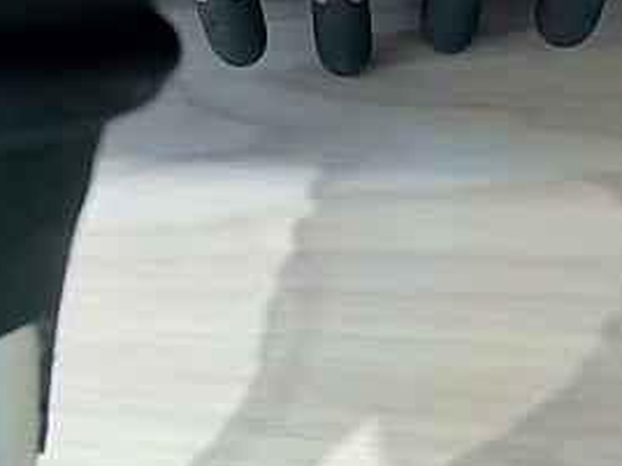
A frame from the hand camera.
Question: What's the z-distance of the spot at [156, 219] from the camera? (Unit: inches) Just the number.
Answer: 7.3

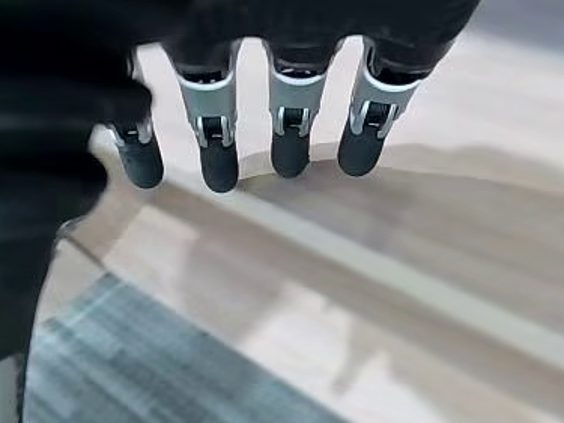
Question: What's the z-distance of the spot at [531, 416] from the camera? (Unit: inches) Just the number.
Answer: 18.6

